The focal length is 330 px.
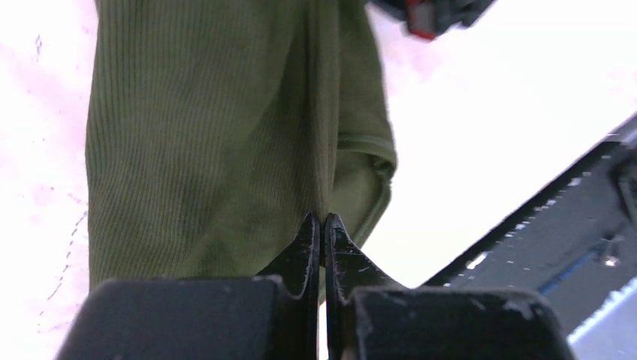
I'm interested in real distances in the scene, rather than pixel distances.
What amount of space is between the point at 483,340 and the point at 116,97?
0.138 m

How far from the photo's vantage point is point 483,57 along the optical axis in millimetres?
198

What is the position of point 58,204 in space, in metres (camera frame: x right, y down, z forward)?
(-0.128, 0.012, 0.154)

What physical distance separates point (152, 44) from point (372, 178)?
0.124 m

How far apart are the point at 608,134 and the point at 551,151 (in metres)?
0.052

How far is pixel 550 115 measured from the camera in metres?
0.220

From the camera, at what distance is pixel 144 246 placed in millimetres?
128

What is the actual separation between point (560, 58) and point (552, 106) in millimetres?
31

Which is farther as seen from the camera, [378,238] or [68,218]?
[378,238]

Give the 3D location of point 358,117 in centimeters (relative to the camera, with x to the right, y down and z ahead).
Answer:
(1.7, -3.0, 15.7)

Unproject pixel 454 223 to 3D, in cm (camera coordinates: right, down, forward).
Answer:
(8.7, 2.9, 21.7)

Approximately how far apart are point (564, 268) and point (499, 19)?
0.192 m

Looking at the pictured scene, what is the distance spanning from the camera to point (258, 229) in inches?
6.09

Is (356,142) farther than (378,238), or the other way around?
(378,238)

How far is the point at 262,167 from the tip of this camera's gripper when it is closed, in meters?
0.038

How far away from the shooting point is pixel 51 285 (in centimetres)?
16.1

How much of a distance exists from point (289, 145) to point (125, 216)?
74 millimetres

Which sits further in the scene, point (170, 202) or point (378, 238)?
point (378, 238)

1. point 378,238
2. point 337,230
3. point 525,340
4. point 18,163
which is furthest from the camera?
point 378,238

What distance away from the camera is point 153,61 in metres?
0.124

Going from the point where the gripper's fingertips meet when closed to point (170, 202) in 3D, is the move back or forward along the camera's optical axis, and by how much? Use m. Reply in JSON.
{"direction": "back", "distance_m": 0.020}

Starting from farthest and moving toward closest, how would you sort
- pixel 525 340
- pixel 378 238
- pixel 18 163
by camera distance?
pixel 378 238 → pixel 18 163 → pixel 525 340

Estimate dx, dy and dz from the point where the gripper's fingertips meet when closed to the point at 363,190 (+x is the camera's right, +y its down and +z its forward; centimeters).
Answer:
(2.2, -1.3, 3.7)

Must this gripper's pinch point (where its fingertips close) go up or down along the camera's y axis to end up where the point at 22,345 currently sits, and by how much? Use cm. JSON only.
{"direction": "down", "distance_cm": 6.4}

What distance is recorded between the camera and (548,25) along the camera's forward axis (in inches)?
8.07

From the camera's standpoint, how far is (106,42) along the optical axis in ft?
0.387

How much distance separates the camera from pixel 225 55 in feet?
0.438
